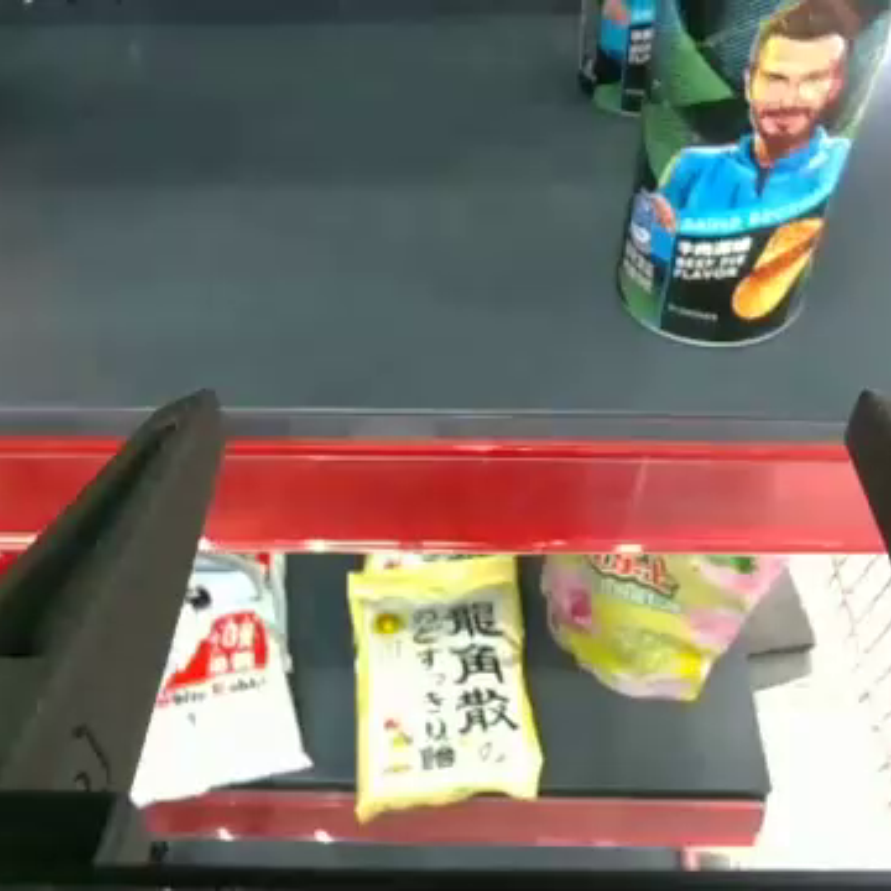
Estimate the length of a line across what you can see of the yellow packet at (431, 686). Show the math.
Real size ≈ 12.6 cm
Opposite edges: (358, 697), (522, 674)
Apparent size = √((522 - 358)² + (697 - 674)²) = 166 px
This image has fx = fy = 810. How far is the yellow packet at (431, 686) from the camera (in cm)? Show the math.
Depth = focal length × real size / apparent size = 810 × 12.6 / 166 = 61.5 cm
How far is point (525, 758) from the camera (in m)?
0.589
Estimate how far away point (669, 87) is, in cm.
22.4
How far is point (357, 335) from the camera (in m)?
0.296
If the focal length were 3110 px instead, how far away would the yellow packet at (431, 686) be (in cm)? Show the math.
Depth = focal length × real size / apparent size = 3110 × 12.6 / 166 = 236.1 cm
